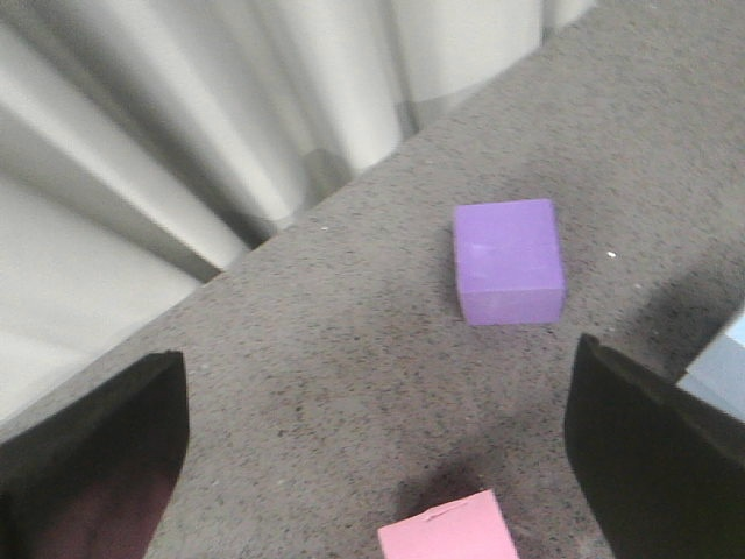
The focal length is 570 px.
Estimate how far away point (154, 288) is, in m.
0.420
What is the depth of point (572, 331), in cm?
36.8
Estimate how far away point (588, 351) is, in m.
0.098
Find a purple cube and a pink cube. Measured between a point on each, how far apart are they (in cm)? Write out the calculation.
Purple cube: pixel (509, 260), depth ≈ 33.4 cm
Pink cube: pixel (448, 531), depth ≈ 27.6 cm
Gap across the image ≈ 13.7 cm
Depth gap = 33.4 - 27.6 = 5.8 cm
Straight-line distance = sqrt(gap across the image^2 + depth gap^2) = sqrt(13.7^2 + 5.8^2) = 14.9 cm
